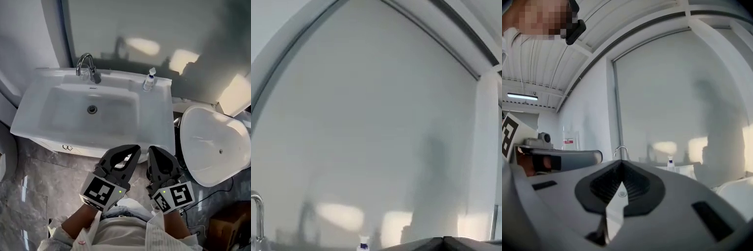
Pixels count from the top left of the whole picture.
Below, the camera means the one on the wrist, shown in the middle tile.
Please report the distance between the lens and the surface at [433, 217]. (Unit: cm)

around 79.6 cm

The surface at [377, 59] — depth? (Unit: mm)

around 1012 mm

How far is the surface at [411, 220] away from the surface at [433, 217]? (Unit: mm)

around 186 mm

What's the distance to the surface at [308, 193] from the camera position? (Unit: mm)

around 644 mm

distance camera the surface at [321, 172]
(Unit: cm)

around 69.7 cm

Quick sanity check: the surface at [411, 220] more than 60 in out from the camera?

no

